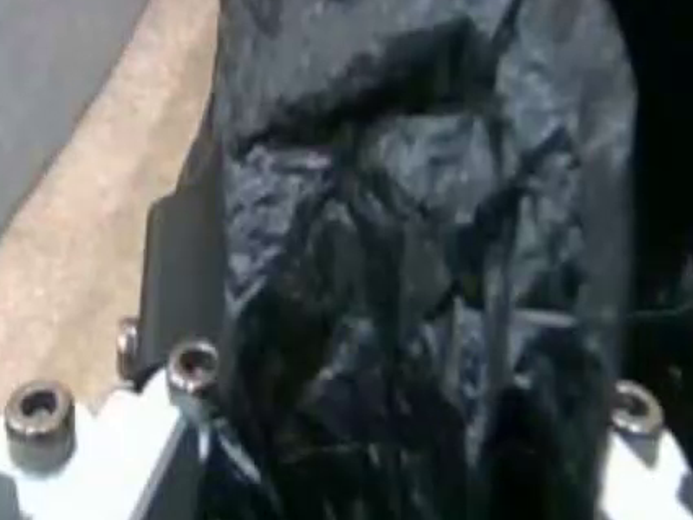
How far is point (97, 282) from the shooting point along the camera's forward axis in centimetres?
60.1

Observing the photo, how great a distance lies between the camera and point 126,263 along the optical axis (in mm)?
612

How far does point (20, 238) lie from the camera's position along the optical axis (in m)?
0.635

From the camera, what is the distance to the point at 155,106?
2.368ft

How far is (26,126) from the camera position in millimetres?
641

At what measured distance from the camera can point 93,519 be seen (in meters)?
0.078

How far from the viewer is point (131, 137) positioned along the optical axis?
700 mm
